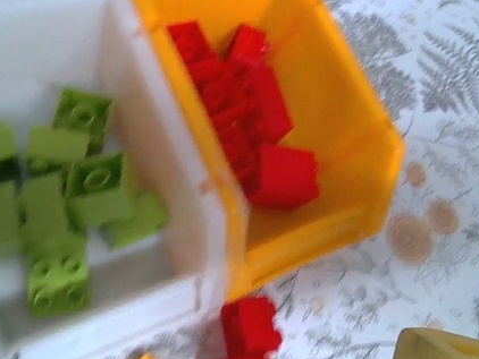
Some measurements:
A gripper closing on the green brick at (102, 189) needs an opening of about 1.5 inches.
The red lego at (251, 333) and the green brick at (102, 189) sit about 4.4 inches from each other.
